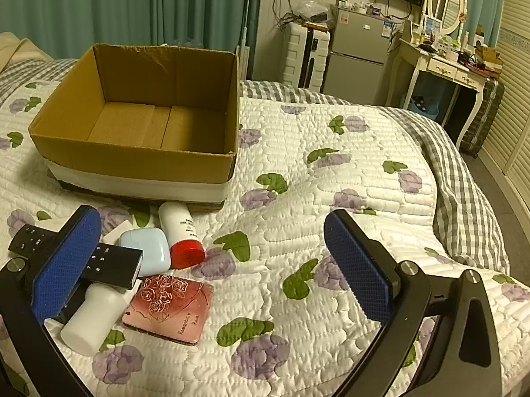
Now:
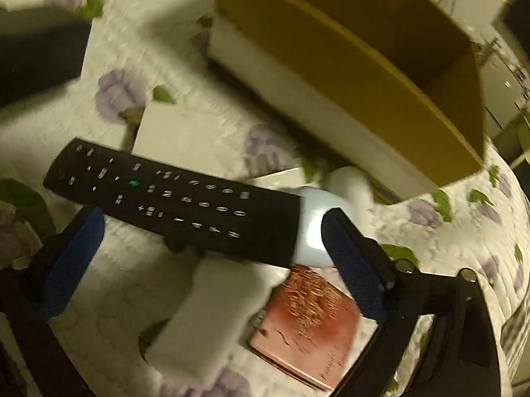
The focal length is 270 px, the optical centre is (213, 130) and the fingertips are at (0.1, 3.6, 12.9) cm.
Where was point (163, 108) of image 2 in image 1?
[45, 223]
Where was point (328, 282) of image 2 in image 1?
[176, 277]
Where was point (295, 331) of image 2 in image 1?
[150, 309]
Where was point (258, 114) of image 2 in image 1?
[100, 200]
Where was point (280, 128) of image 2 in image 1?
[116, 203]
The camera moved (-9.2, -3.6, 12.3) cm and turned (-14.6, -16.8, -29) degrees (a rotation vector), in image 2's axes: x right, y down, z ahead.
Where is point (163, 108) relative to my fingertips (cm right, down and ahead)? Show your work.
Match in image 1: (45, 223)
Lens distortion: too large to triangulate
Estimated depth ≈ 17.8 cm
Right of the camera = (x - centre x) × depth / focal length = (163 - 213) × 17.8 / 270 = -3.3 cm
Down from the camera = (y - centre y) × depth / focal length = (108 - 130) × 17.8 / 270 = -1.5 cm
From the fingertips = (right, down, depth) - fingertips = (-3.3, -1.5, 17.8) - (0.1, 3.6, 12.9) = (-3.4, -5.1, 4.9) cm
Is that point where the fingertips would close? no
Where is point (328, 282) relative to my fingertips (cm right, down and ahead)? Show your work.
Match in image 1: (176, 277)
Lens distortion: too large to triangulate
Estimated depth ≈ 14.4 cm
Right of the camera ≈ 7.5 cm
Down from the camera ≈ 9.9 cm
From the fingertips = (right, down, depth) - fingertips = (7.5, 9.9, 14.4) - (0.1, 3.6, 12.9) = (7.4, 6.3, 1.5) cm
Is that point where the fingertips would close? no
